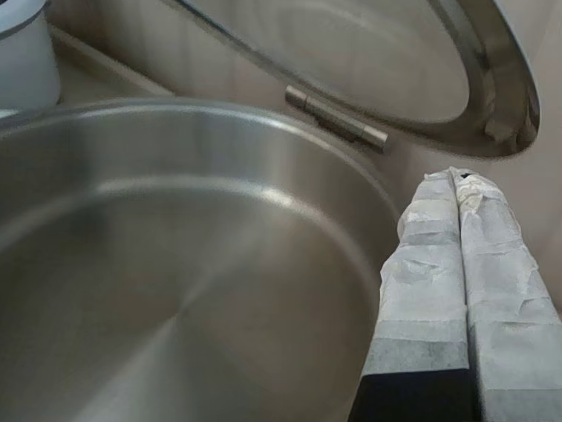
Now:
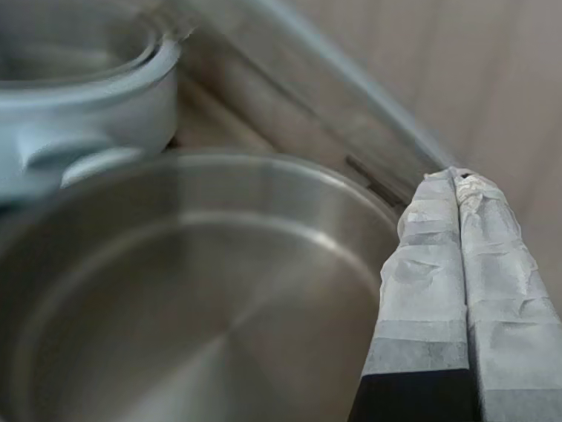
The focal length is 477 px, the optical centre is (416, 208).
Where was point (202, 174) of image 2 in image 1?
[114, 130]
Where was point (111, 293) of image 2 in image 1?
[17, 291]
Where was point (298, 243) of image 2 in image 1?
[247, 204]
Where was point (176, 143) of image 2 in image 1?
[66, 102]
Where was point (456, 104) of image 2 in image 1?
[415, 18]
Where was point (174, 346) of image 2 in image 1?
[116, 342]
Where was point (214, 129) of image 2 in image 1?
[109, 86]
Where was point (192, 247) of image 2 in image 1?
[114, 220]
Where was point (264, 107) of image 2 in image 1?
[172, 55]
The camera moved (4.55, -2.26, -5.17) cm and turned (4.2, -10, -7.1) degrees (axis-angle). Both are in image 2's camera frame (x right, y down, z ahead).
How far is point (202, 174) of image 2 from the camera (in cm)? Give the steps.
Same point in image 1: (114, 130)
Lens distortion: small
Corrected for the turn = (114, 130) rotated by (-4.2, 10, 7.1) degrees = (231, 142)
Shift in y = 142 - 174 = -32 px
Pixels from centre = 142 - 208 = -66 px
Depth = (focal length · move down - pixels from centre · move ahead) / shift = (477 · (-2.26) - (-66) · (-5.17)) / (-32) = (-1078.02 - 341.22) / (-32) = -1419.24 / (-32) = 44.4 cm
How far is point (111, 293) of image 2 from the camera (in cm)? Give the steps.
Same point in image 1: (17, 291)
Lens distortion: too large to triangulate
Depth ≈ 39.4 cm
